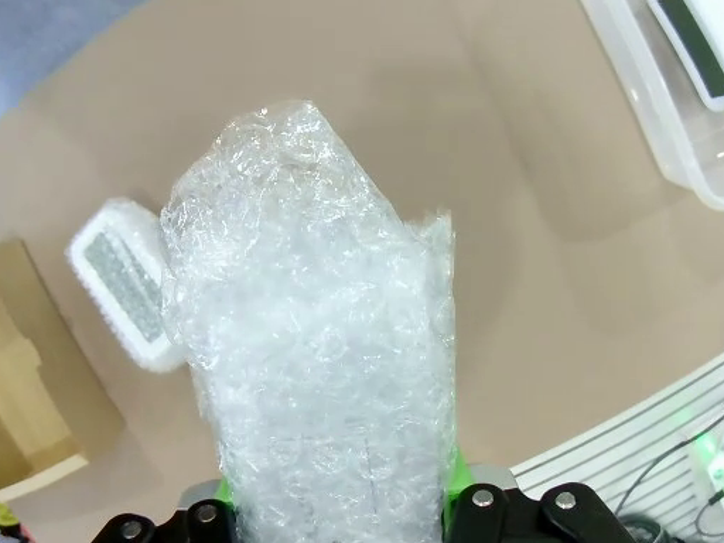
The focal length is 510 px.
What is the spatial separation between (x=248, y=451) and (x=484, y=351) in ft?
1.325

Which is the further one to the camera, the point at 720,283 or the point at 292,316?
the point at 720,283

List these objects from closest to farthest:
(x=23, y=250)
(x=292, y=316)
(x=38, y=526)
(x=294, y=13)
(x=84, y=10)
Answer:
(x=292, y=316) → (x=294, y=13) → (x=23, y=250) → (x=38, y=526) → (x=84, y=10)

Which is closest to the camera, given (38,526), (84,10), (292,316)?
(292,316)

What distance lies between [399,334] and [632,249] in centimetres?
43.8

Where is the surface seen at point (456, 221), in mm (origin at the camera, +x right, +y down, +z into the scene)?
(85, -46, 459)

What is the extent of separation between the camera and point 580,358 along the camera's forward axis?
478 mm

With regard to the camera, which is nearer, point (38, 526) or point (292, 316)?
point (292, 316)

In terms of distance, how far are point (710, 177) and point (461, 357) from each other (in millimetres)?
310

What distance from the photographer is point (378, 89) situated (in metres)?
0.440

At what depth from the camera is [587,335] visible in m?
0.474

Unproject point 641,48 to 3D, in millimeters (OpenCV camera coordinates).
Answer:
(217, -174, 332)

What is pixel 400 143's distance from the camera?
1.471 ft

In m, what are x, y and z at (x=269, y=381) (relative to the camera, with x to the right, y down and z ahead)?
(-0.019, 0.022, 0.100)

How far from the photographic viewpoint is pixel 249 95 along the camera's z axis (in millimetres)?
445

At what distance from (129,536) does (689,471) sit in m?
0.811

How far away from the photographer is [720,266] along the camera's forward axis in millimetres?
452

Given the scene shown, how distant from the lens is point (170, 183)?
0.463 metres

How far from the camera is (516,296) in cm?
46.9

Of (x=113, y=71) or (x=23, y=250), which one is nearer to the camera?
(x=113, y=71)

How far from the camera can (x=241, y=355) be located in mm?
99

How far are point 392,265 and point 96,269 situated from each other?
0.404 meters

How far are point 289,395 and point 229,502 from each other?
0.115ft
